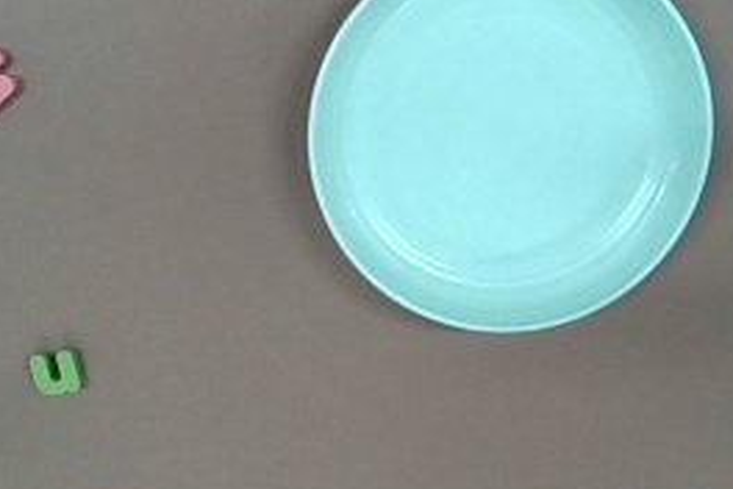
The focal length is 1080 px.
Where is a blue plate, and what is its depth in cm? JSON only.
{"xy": [509, 106], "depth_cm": 54.1}
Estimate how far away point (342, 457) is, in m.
0.592
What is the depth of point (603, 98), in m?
0.541
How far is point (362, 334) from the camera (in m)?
0.574
